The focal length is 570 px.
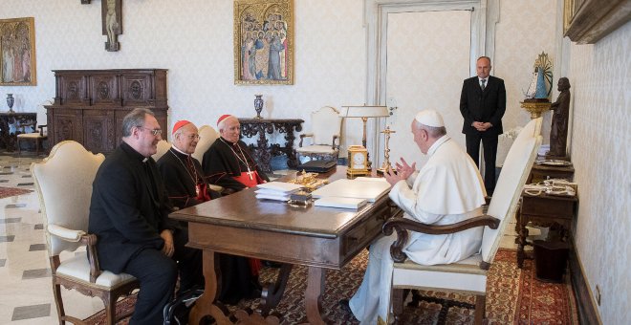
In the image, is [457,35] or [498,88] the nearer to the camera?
[498,88]

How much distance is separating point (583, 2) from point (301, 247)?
2.29 m

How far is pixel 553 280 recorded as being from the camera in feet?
14.3

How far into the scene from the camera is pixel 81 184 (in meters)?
3.40

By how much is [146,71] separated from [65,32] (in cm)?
251

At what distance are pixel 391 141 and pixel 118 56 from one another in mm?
5713

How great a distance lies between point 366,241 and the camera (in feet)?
10.6

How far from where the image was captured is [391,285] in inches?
124

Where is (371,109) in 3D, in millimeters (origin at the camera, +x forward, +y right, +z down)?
(4625, 456, -433)

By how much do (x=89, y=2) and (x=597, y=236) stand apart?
34.7ft

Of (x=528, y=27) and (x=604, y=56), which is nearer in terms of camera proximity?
(x=604, y=56)

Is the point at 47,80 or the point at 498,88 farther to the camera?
the point at 47,80

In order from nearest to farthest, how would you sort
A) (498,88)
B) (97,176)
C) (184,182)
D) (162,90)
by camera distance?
(97,176) < (184,182) < (498,88) < (162,90)

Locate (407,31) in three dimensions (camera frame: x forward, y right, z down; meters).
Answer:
(8.66, 1.41, -2.01)

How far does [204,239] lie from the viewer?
9.80ft

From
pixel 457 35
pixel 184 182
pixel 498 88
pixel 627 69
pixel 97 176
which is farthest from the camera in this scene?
pixel 457 35

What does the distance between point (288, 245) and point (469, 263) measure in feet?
3.38

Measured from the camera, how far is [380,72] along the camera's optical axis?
894cm

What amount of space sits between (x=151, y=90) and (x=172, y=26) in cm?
125

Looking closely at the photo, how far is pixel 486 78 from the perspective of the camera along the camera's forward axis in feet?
23.3

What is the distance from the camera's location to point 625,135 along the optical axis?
8.79ft

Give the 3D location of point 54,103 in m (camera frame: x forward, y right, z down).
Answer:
(11.43, -5.27, -1.18)

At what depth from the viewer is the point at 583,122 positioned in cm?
457
